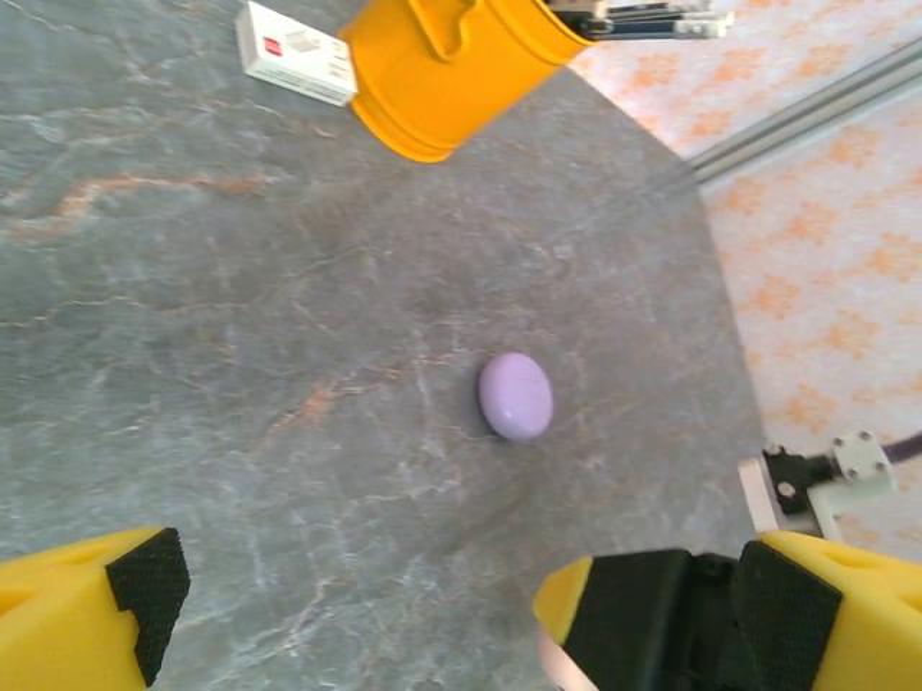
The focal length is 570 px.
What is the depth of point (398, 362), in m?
0.280
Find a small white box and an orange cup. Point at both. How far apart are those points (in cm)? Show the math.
Small white box: at (296, 53), depth ≈ 26.9 cm
Orange cup: at (447, 65), depth ≈ 27.2 cm
Offset in the image plane ≈ 7.3 cm
Depth offset = 27.2 - 26.9 = 0.3 cm
Distance = √(offset in the image plane² + depth offset²) = √(7.3² + 0.3²) = 7.3 cm
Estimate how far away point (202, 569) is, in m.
0.191
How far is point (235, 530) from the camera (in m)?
0.202
